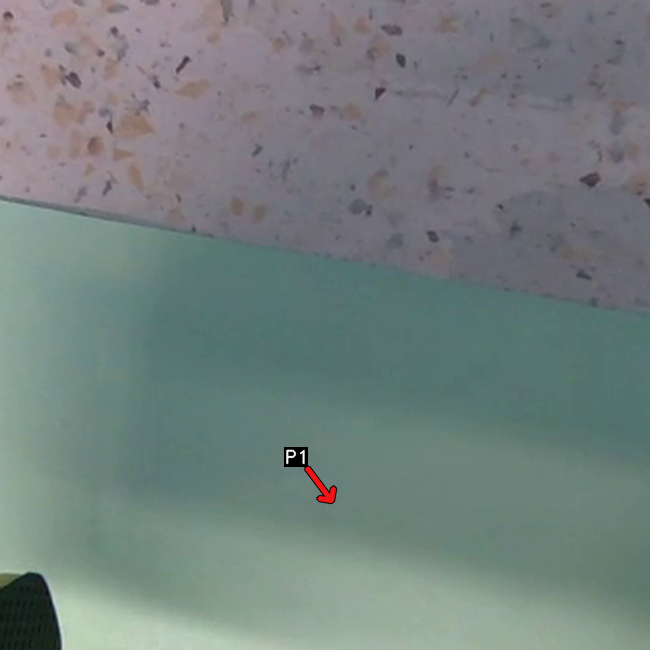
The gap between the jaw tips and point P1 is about 2 cm.
